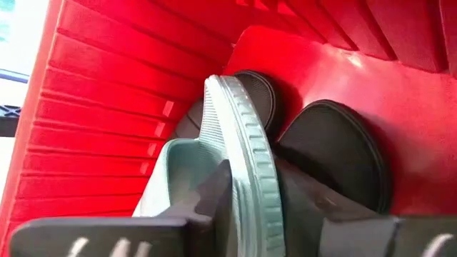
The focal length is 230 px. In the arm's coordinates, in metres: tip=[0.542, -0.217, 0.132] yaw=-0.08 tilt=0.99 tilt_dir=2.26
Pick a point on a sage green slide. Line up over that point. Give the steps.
Sage green slide: at (235, 143)
Spot straight below the gripper: (333, 179)
Offset right in the image ≈ 0.005 m (as if seen from straight overhead; perspective puts the point's pixel left of the landing spot)
Offset up in the image ≈ 0.009 m
Image right, in the arm's axes = (cos(yaw), sin(yaw)) = (cos(-0.08), sin(-0.08)) = (0.997, -0.080)
Image up, in the arm's axes = (-sin(yaw), cos(yaw)) = (0.080, 0.997)
Move = offset right × image right + offset up × image up = 0.005 × (0.997, -0.080) + 0.009 × (0.080, 0.997) = (0.006, 0.009) m
Target = tip + move = (0.542, -0.217) + (0.006, 0.009) = (0.548, -0.208) m
Distance to move = √(0.006² + 0.009²) = 0.011 m
Lined up to begin with (within 0.02 m)? 0.011 < 0.02, so yes
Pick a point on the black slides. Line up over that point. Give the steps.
Black slides: at (335, 157)
Spot straight below the gripper: (333, 179)
Offset right in the image ≈ 0.004 m
Offset up in the image ≈ 0.015 m
Image right, in the arm's axes = (cos(yaw), sin(yaw)) = (cos(-0.08), sin(-0.08)) = (0.997, -0.080)
Image up, in the arm's axes = (-sin(yaw), cos(yaw)) = (0.080, 0.997)
Move = offset right × image right + offset up × image up = 0.004 × (0.997, -0.080) + 0.015 × (0.080, 0.997) = (0.005, 0.015) m
Target = tip + move = (0.542, -0.217) + (0.005, 0.015) = (0.547, -0.202) m
Distance to move = √(0.005² + 0.015²) = 0.016 m
Lined up to begin with (within 0.02 m)? 0.016 < 0.02, so yes
